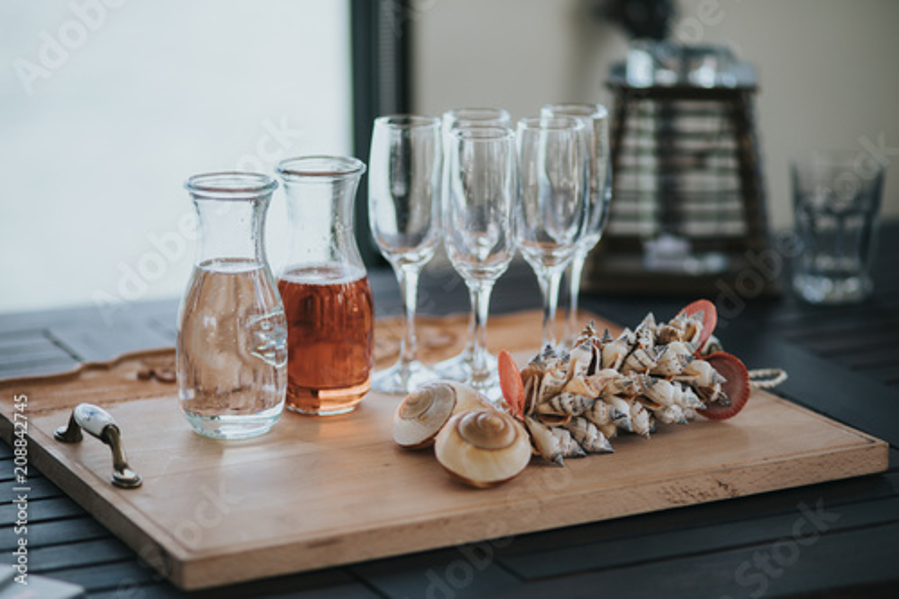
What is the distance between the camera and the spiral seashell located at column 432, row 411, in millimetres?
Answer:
1221 millimetres.
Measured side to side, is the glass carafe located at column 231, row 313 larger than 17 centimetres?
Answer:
No.
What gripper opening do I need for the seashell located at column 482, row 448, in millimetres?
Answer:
61 millimetres.
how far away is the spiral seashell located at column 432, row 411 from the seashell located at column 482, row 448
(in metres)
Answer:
0.075 metres.
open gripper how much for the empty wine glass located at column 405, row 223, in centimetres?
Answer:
5.0 centimetres.
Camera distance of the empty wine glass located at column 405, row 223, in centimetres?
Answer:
132.2 centimetres.
